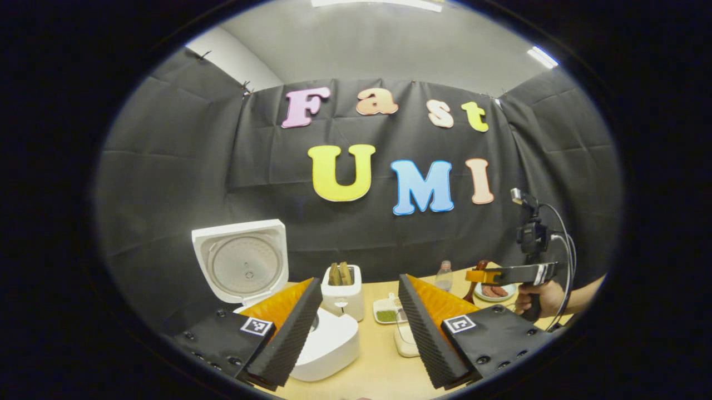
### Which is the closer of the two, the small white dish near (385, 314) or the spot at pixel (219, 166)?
the small white dish near (385, 314)

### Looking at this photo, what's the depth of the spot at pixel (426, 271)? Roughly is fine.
about 933 mm

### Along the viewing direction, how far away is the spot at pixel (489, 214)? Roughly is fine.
about 915 mm

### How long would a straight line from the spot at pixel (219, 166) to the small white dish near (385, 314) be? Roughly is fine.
about 1169 mm

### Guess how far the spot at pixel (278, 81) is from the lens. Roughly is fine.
about 1859 mm

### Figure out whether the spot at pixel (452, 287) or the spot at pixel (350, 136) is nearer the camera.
the spot at pixel (452, 287)

